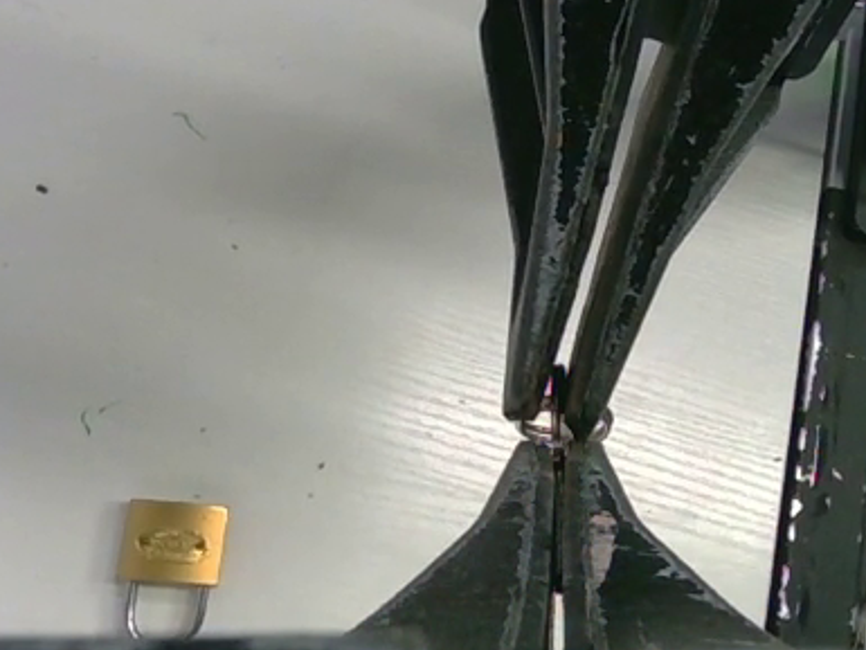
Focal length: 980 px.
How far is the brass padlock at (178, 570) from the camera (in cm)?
35.3
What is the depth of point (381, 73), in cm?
46.1
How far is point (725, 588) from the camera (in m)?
0.450
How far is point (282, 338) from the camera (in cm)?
41.7
